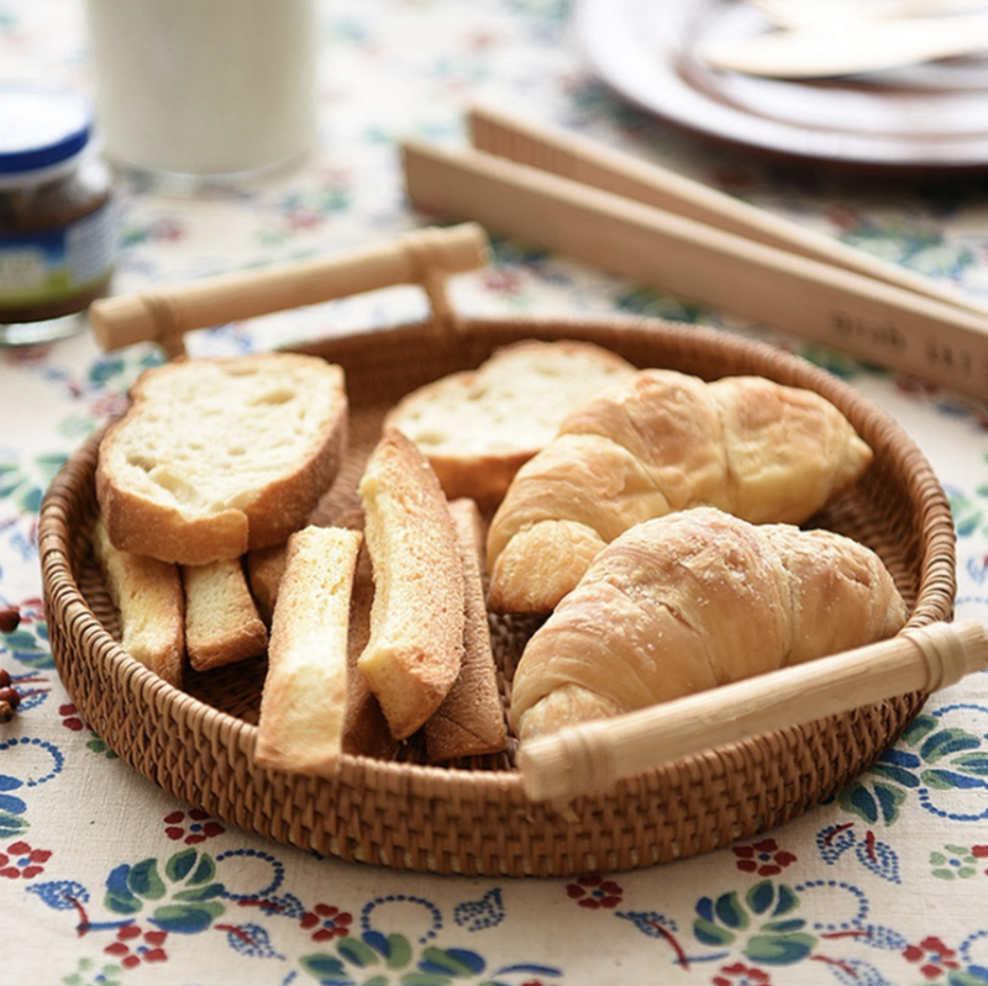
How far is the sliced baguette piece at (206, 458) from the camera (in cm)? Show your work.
Opposite edges: (99, 447), (346, 447)
Physical size ≈ 7.0 cm
Apparent size = 346 - 99 = 247 px
Focal length ≈ 2900 px
Depth = focal length * physical size / apparent size = 2900 * 7.0 / 247 = 82.2 cm
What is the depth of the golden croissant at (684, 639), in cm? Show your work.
Opposite edges: (509, 713), (903, 599)
Physical size ≈ 10.3 cm
Apparent size = sqrt((903 - 509)^2 + (713 - 599)^2) = 410 px
Depth = focal length * physical size / apparent size = 2900 * 10.3 / 410 = 72.9 cm
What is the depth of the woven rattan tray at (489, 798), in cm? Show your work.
Opposite edges: (40, 581), (955, 581)
Physical size ≈ 22.7 cm
Apparent size = 955 - 40 = 915 px
Depth = focal length * physical size / apparent size = 2900 * 22.7 / 915 = 71.9 cm
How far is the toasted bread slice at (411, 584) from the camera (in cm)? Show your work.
Opposite edges: (401, 433), (397, 740)
Physical size ≈ 8.0 cm
Apparent size = sqrt((401 - 397)^2 + (740 - 433)^2) = 307 px
Depth = focal length * physical size / apparent size = 2900 * 8.0 / 307 = 75.6 cm
